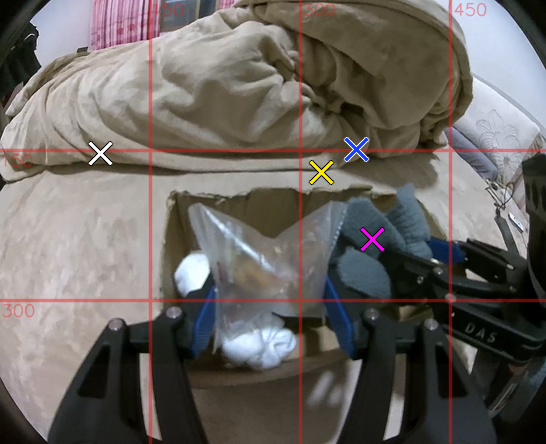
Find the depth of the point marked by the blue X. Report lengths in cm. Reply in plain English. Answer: Close to 32.4 cm.
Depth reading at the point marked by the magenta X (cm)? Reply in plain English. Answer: About 13.1 cm from the camera.
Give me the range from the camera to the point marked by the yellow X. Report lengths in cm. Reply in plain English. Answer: I'd estimate 31.8 cm.
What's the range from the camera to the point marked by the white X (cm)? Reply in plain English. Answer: 23.2 cm from the camera.
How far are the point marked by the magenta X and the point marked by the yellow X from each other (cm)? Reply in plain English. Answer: They're about 20.7 cm apart.
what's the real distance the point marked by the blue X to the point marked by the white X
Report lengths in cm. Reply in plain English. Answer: My estimate is 42.2 cm.
